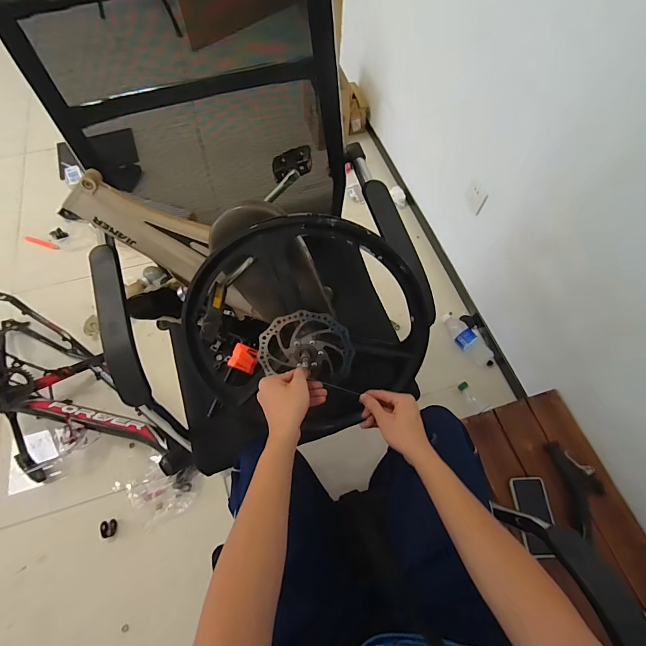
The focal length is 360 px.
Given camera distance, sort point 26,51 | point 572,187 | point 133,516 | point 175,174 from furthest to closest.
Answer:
point 175,174
point 133,516
point 572,187
point 26,51

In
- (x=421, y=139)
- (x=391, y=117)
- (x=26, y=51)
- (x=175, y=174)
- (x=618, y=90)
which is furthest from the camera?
(x=175, y=174)

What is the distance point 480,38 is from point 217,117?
3.666ft

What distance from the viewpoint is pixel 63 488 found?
1076mm

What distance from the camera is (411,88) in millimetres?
1299

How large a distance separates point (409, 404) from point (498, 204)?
30.52 inches

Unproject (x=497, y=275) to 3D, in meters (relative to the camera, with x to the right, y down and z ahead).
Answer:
(0.544, -0.147, 1.124)

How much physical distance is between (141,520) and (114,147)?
147.1 centimetres

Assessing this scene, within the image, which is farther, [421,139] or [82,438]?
[421,139]

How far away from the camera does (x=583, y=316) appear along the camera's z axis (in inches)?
35.02

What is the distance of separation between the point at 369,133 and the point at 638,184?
1288mm

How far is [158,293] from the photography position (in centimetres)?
67.0

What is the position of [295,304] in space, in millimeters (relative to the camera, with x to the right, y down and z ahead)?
(-45, -30, 582)

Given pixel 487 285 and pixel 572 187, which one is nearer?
pixel 572 187

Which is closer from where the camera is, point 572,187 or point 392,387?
point 392,387

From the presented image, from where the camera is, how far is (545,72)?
31.92 inches

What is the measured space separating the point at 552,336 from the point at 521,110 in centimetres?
59.1

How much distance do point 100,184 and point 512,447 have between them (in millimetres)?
1044

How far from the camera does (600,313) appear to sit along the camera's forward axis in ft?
2.757

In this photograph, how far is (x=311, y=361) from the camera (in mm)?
586

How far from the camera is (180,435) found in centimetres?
70.6

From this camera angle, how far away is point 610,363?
0.851m

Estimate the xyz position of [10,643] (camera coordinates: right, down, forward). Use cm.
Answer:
(-77.2, 79.1, 88.9)
